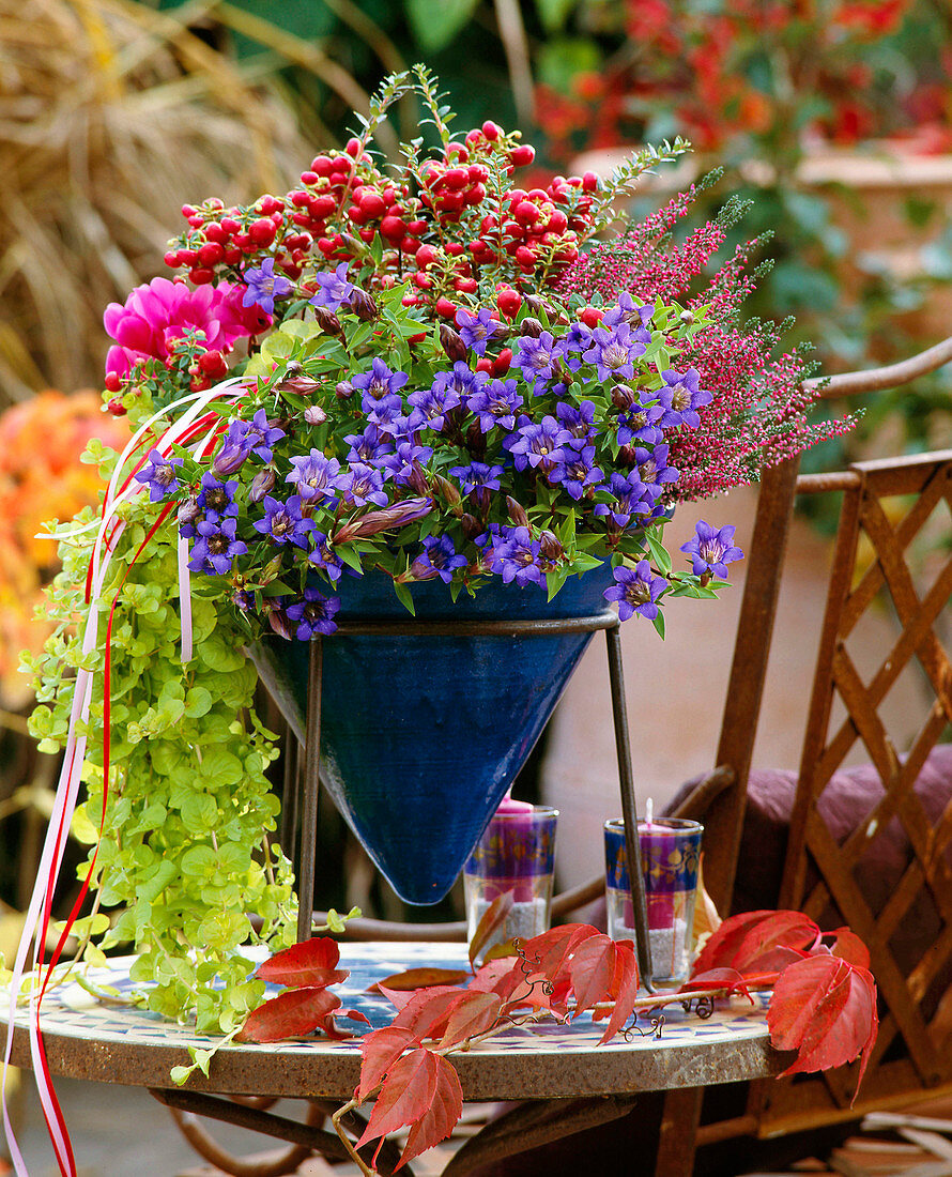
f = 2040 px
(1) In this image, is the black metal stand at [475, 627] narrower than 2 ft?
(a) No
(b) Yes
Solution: b
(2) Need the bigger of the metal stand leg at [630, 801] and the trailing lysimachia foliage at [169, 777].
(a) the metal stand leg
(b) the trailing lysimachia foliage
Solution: b
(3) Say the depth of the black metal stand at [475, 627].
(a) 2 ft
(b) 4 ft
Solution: b
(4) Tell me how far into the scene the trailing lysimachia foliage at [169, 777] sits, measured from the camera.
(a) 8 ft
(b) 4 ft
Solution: b
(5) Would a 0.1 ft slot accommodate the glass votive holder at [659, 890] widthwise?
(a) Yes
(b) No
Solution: b
